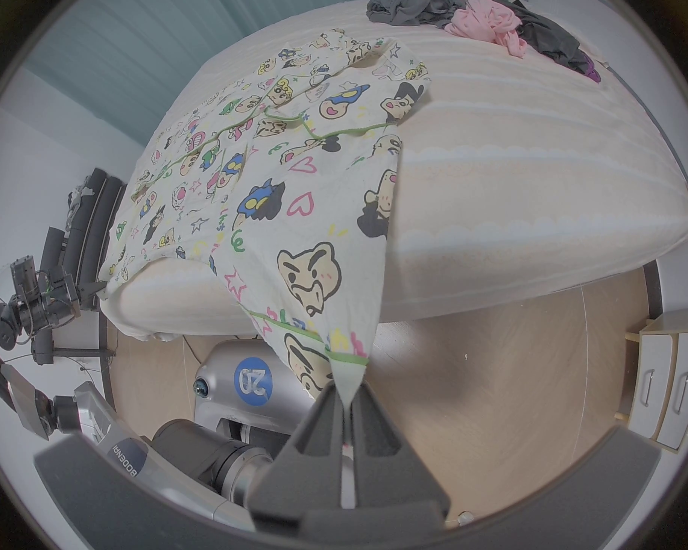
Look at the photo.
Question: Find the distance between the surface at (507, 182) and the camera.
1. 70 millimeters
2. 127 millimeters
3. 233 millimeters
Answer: 2.

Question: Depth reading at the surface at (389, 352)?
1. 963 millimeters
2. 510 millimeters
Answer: 2.

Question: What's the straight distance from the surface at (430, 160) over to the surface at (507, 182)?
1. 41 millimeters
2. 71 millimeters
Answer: 2.

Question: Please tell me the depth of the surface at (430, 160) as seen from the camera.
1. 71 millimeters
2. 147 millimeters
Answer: 2.

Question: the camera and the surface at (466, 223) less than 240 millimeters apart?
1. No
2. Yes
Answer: 2.

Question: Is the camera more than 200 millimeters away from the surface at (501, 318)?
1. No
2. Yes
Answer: 2.

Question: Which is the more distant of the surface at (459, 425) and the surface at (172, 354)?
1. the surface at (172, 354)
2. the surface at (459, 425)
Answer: 1.

